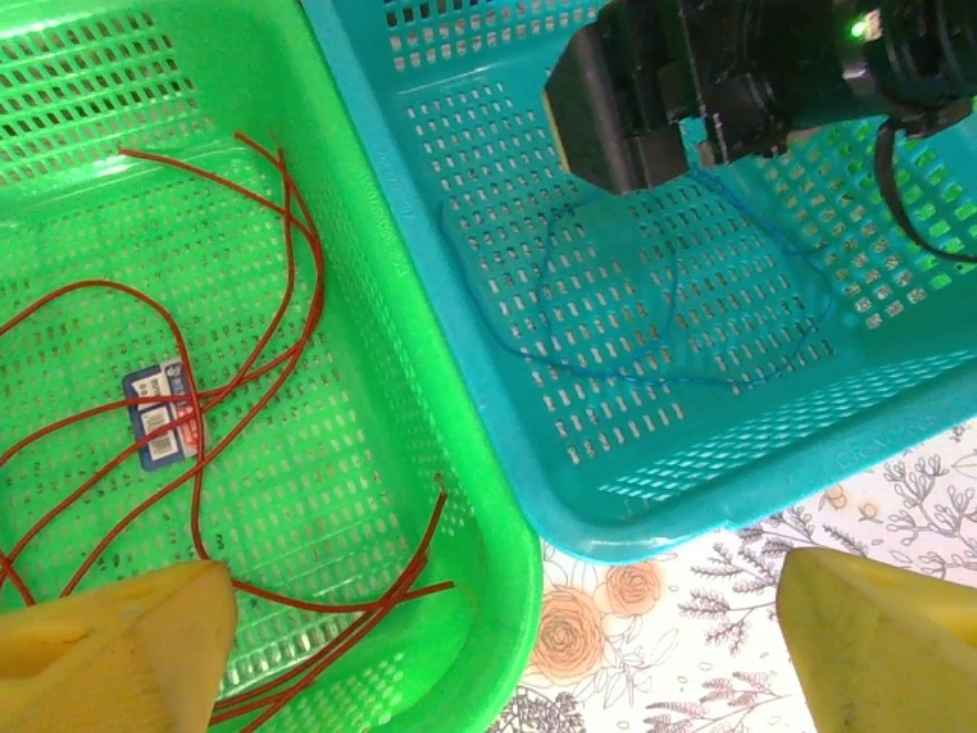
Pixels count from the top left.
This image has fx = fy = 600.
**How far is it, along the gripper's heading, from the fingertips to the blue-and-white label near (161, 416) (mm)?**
191 millimetres

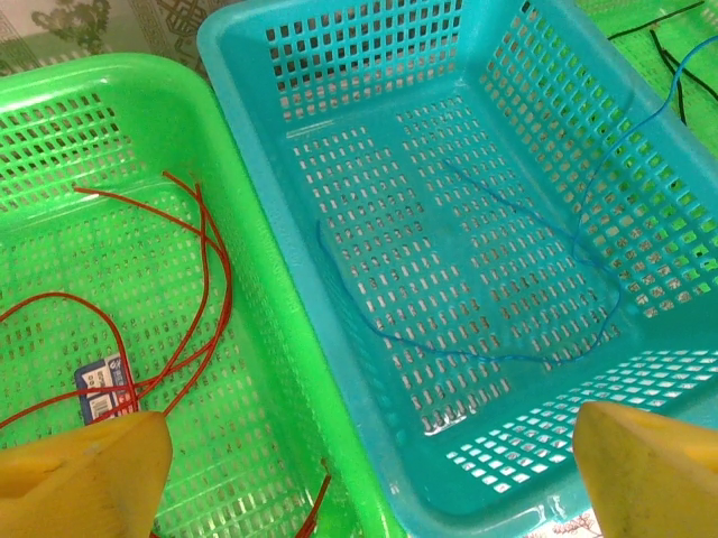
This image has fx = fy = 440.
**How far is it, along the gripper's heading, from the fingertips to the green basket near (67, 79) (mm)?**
229 millimetres

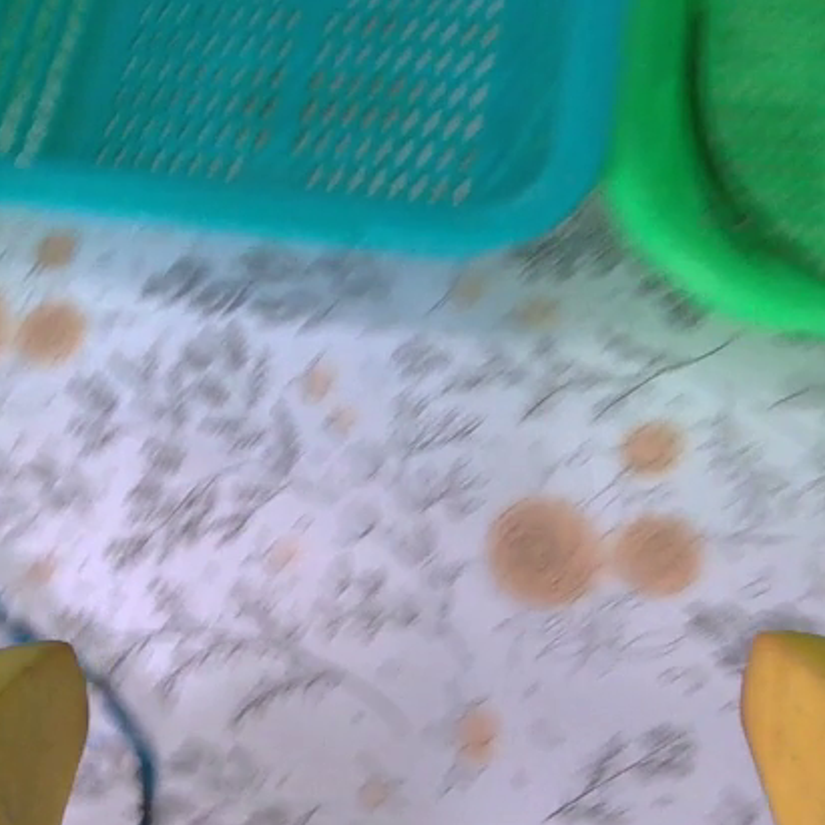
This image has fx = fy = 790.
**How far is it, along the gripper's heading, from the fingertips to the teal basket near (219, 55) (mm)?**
314 millimetres

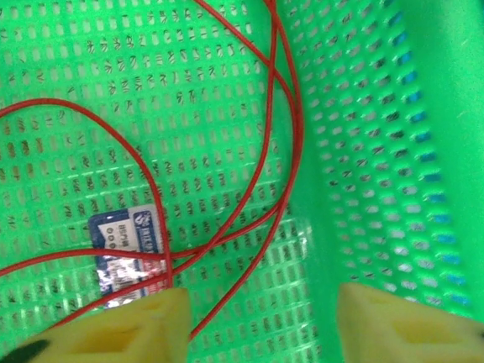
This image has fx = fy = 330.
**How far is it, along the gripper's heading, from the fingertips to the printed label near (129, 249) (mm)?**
65 millimetres

